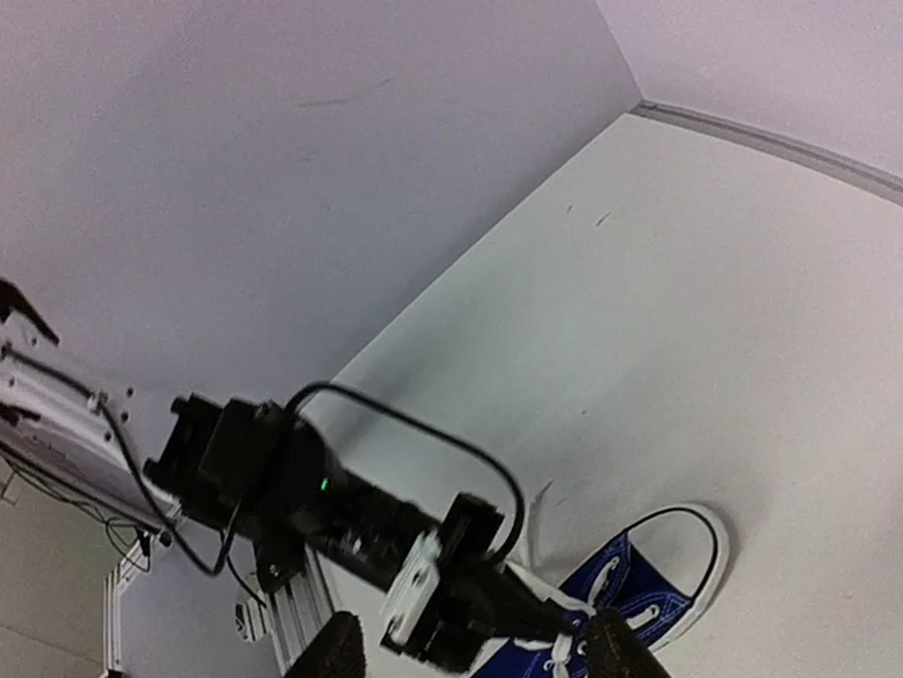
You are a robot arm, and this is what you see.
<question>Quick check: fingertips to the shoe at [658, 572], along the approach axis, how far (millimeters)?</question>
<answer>161 millimeters.</answer>
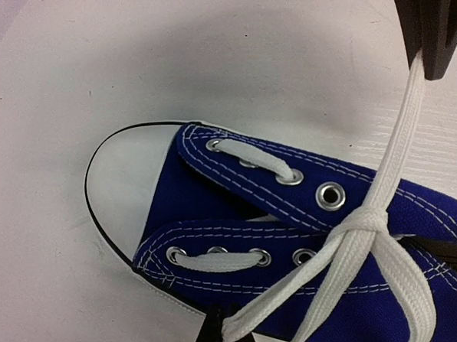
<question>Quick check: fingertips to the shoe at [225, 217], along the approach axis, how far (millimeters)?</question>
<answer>21 millimeters.</answer>
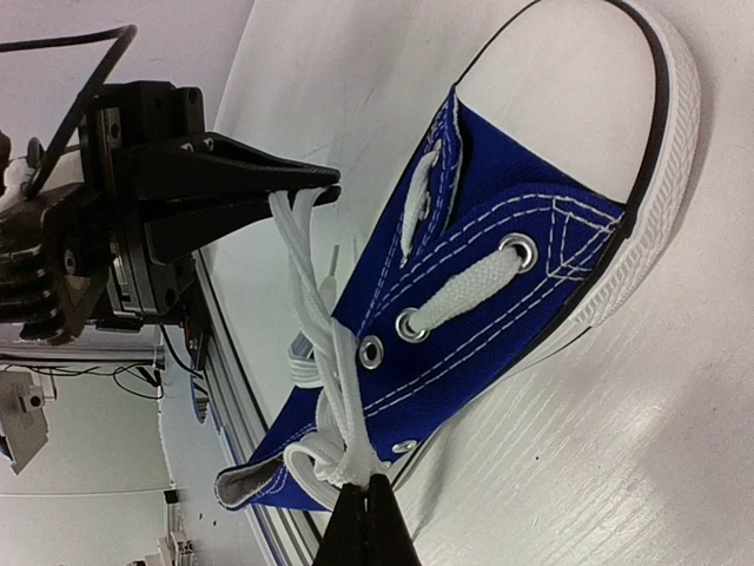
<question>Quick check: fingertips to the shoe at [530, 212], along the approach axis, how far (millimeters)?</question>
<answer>23 millimeters.</answer>
